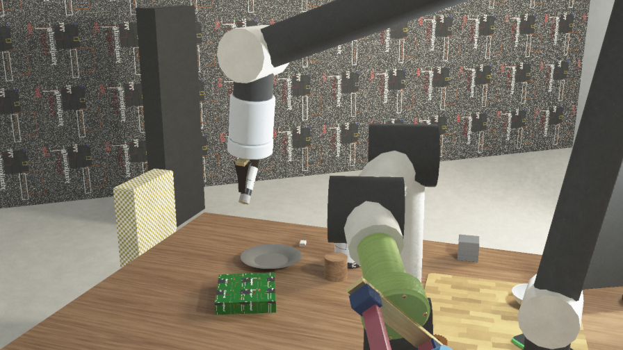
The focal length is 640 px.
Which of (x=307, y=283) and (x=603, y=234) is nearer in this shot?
(x=603, y=234)

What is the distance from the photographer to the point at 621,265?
1.22 meters

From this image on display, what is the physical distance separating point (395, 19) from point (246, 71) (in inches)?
9.48

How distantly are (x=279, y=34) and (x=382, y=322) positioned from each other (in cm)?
53.6

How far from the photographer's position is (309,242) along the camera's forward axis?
163.0 cm

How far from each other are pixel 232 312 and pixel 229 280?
0.322 ft

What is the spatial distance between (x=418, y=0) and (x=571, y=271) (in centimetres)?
43.0

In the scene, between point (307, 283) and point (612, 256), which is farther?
point (307, 283)

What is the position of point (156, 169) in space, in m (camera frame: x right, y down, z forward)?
(-0.584, -0.020, 2.408)

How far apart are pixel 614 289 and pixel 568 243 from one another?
0.60 meters

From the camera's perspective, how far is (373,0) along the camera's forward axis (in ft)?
2.93

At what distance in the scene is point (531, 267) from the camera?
1483 millimetres

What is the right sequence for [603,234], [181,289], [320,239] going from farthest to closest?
1. [320,239]
2. [181,289]
3. [603,234]

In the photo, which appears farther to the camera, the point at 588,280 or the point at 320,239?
the point at 320,239

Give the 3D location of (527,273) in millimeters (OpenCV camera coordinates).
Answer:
(490, 223, 1454)

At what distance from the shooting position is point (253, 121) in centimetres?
102.7

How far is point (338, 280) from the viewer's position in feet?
4.63

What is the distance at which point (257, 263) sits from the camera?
1495 mm

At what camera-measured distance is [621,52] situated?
791 mm

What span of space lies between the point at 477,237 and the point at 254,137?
0.73 meters

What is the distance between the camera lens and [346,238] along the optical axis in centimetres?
72.2

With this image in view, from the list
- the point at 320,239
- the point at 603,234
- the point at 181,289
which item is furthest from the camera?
the point at 320,239

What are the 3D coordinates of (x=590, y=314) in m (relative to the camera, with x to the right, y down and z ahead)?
(0.554, 0.278, 1.271)
